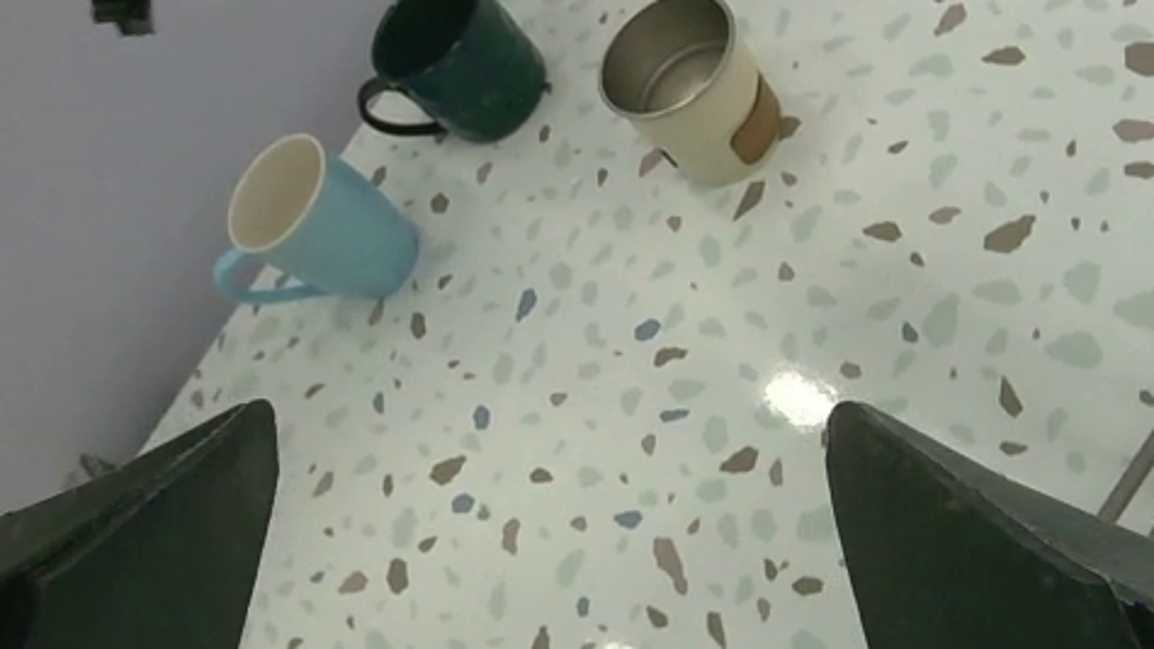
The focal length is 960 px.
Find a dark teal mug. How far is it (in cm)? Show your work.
Location: (482, 83)
Edges: (389, 13), (499, 140)
Size in pixels = √((499 - 389)² + (140 - 13)²) = 168 px
True size ≈ 11.1 cm
Distance = focal length · true size / size in pixels = 960 · 11.1 / 168 = 63.4 cm
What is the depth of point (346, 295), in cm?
64.5
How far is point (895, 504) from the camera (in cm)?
11.9
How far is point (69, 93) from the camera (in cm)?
64.4
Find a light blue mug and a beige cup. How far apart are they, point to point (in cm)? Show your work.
Light blue mug: at (304, 212), depth ≈ 56.5 cm
Beige cup: at (671, 42), depth ≈ 52.3 cm
Gap in the image plane ≈ 23.0 cm
Depth gap = 56.5 - 52.3 = 4.2 cm
Straight-line distance = √(gap in the image plane² + depth gap²) = √(23.0² + 4.2²) = 23.4 cm
